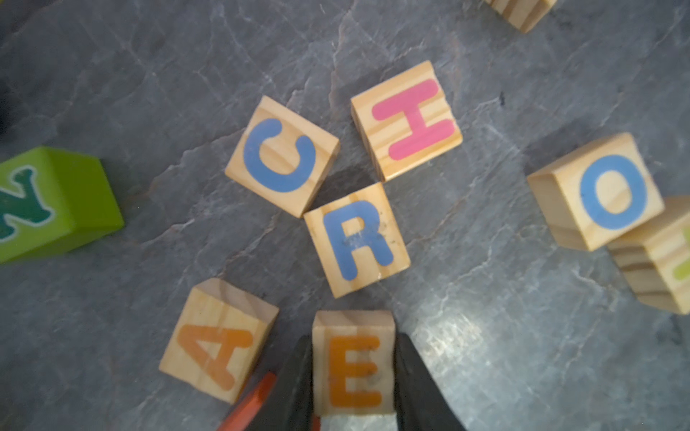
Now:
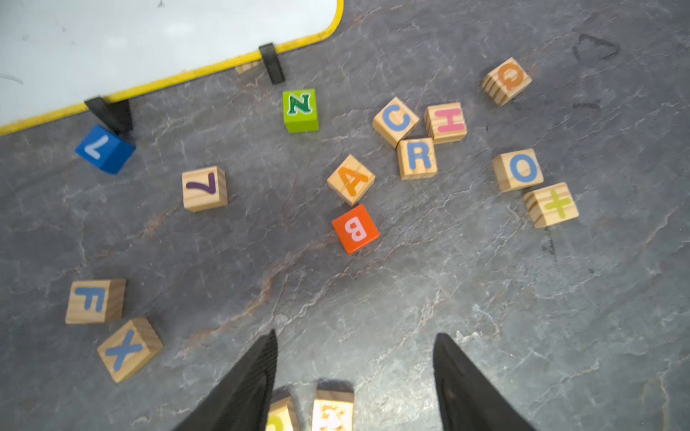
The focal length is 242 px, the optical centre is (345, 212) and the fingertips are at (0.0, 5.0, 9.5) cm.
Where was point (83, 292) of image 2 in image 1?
out of view
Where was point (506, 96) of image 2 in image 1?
[542, 3]
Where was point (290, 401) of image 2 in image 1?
out of view
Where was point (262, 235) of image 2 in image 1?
out of view
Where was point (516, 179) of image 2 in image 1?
[599, 225]
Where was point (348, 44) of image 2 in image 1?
out of view
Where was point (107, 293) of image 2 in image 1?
out of view
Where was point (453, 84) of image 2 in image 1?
[404, 7]
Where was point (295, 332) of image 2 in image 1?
out of view
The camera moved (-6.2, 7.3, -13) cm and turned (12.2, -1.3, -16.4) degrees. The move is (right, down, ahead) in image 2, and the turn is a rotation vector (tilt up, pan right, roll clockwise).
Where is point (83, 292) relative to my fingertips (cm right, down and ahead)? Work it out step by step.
Match in image 1: out of view, so can't triangulate
Estimated depth ≈ 18.6 cm
Right of the camera ≈ -20.3 cm
Down from the camera ≈ 5.8 cm
From the fingertips = (right, down, depth) - fingertips = (-20.3, 5.8, 18.6) - (0.0, 5.0, 9.5) = (-20.3, 0.8, 9.1) cm
Is that point where the fingertips would close? no
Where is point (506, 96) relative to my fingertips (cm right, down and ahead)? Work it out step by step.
Match in image 1: (542, 3)
Lens distortion: small
With the camera's turn undone = (542, 3) rotated by (-12.2, 1.3, 16.4) degrees = (566, 131)
Shift in x = 566 - 506 = 60 px
Pixels from centre = 566 - 345 = 221 px
Depth = (focal length * move right - pixels from centre * move ahead) / shift = (242 * (-6.2) - 221 * (-13)) / 60 = (-1500.4 - (-2873)) / 60 = 1372.6 / 60 = 22.9 cm
Right of the camera ≈ 15.3 cm
Down from the camera ≈ -10.3 cm
From the fingertips = (right, down, depth) - fingertips = (15.3, -10.3, 22.9) - (0.0, 5.0, 9.5) = (15.3, -15.3, 13.4) cm
Is that point where the fingertips would close? no
